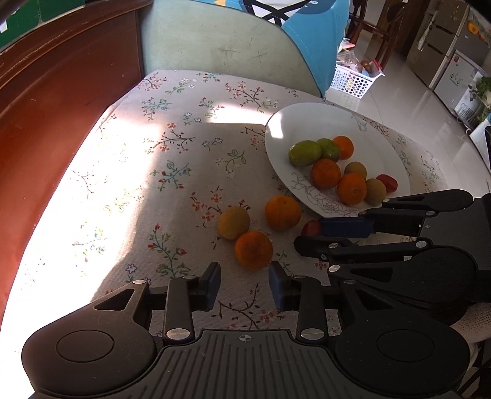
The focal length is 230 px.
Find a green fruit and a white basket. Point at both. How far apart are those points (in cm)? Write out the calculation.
Green fruit: pixel (306, 151), depth ≈ 22.4 cm
White basket: pixel (346, 81), depth ≈ 100.3 cm
Gap across the image ≈ 80.4 cm
Depth gap = 100.3 - 22.4 = 77.9 cm
Straight-line distance = sqrt(gap across the image^2 + depth gap^2) = sqrt(80.4^2 + 77.9^2) = 111.9 cm
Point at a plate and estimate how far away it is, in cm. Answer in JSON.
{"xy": [304, 121], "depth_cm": 28.4}
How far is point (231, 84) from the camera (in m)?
0.312
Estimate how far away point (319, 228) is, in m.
0.194
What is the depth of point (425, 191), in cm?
27.8
